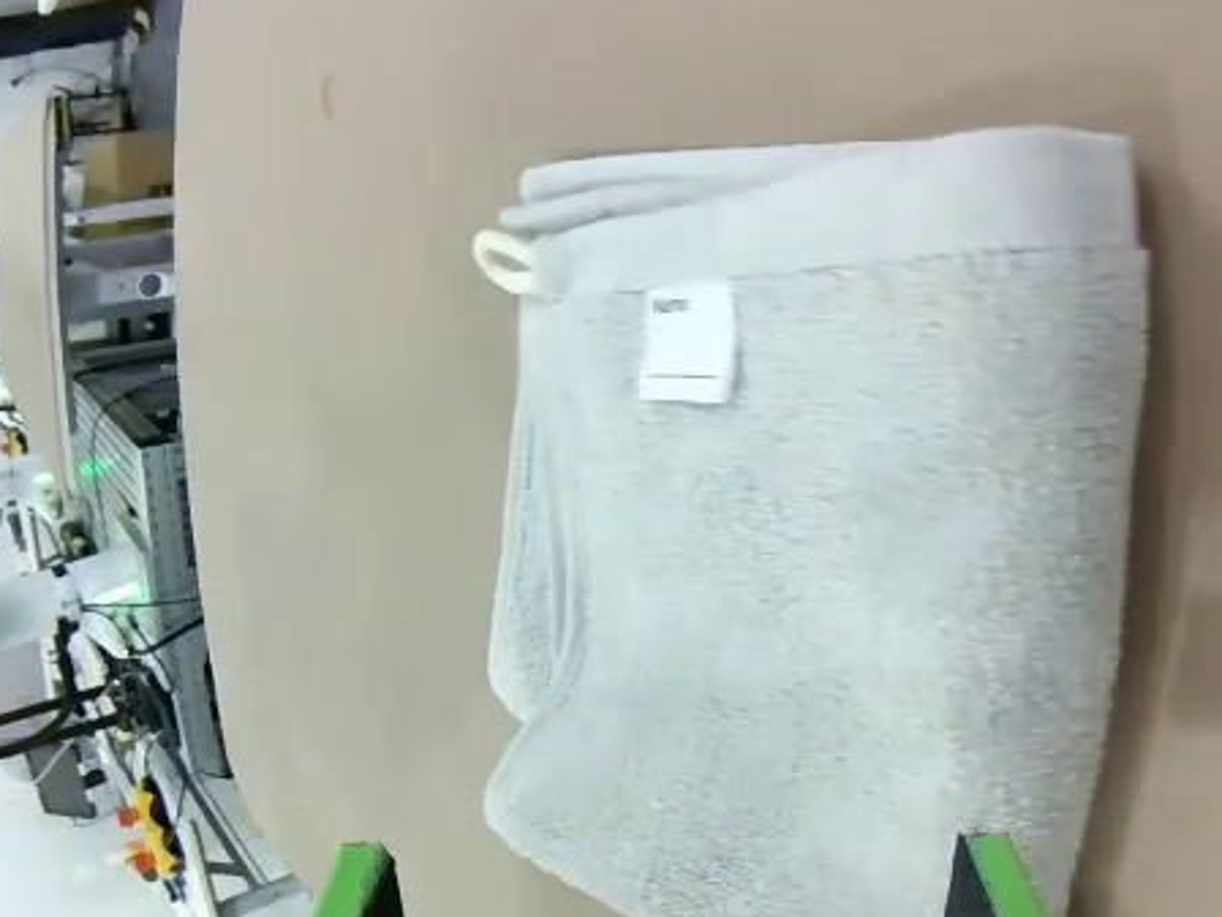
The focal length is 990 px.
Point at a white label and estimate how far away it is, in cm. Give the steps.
Pixel: (689, 346)
Opposite edges: (685, 287), (685, 401)
Size in pixels = 401 - 287 = 114 px
True size ≈ 2.5 cm
Depth = focal length · true size / size in pixels = 990 · 2.5 / 114 = 21.7 cm
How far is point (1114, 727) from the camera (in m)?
0.172
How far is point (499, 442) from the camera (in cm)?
31.2
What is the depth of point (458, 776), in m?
0.395
